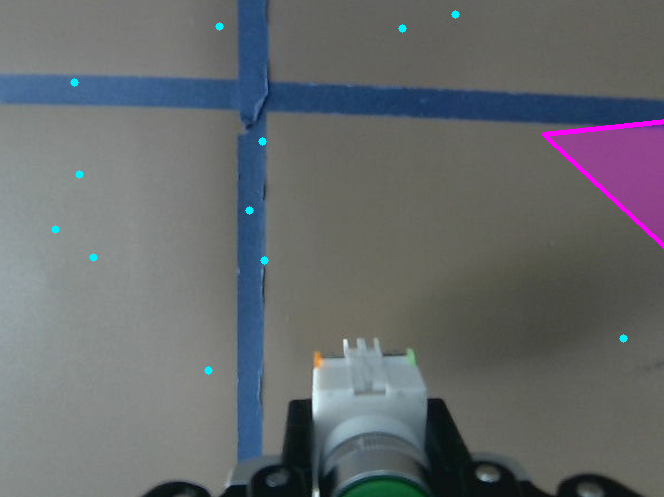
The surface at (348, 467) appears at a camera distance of 114 mm.
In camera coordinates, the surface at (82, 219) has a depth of 189 mm.
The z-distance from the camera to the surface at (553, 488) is 211 mm.
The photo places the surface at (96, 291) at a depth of 195 mm.
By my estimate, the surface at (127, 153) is 183 mm from the camera.
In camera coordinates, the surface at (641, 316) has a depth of 195 mm.
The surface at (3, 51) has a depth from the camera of 175 mm.
